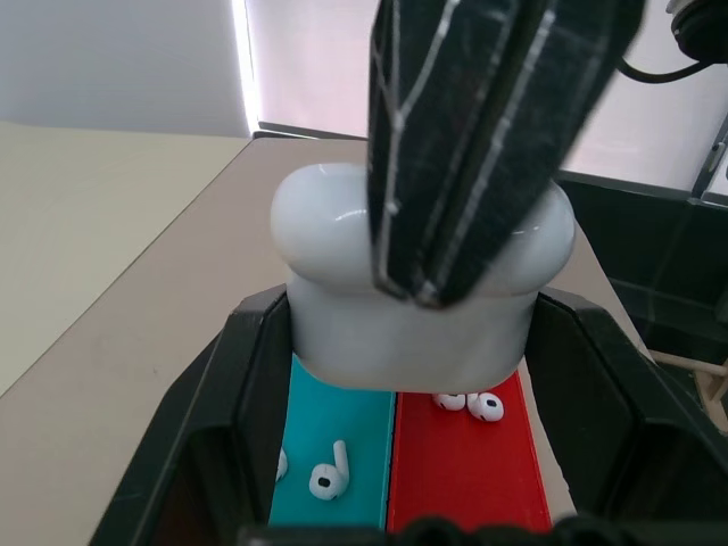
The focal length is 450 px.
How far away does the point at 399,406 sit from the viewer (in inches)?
9.41

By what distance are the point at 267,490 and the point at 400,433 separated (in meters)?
0.166

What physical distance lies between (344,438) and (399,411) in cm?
3.2

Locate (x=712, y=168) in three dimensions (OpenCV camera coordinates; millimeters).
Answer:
(816, -254, 1028)

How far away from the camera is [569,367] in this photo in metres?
0.076

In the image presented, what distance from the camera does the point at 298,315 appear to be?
3.63 inches

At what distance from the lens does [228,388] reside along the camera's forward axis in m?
0.065

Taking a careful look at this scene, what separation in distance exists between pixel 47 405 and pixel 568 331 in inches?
11.07

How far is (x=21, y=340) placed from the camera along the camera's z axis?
291 millimetres

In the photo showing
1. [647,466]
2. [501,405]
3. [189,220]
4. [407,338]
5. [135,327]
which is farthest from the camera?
[189,220]

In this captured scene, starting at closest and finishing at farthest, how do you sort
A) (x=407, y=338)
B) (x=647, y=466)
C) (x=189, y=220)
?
(x=647, y=466) < (x=407, y=338) < (x=189, y=220)

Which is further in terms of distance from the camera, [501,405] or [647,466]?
[501,405]

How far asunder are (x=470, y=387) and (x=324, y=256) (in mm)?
46

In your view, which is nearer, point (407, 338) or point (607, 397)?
point (607, 397)

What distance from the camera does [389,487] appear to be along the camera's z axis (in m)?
0.178

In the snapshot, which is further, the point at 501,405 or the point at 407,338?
the point at 501,405

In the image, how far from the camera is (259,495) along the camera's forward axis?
68 millimetres

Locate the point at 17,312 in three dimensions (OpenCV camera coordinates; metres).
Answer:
(-0.248, 0.025, 0.314)

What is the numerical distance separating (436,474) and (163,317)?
214 millimetres

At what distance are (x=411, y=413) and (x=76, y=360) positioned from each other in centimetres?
21.1

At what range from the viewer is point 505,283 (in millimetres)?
76

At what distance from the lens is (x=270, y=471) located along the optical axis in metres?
0.072

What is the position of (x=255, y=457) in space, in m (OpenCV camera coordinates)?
(-0.016, 0.027, 0.066)
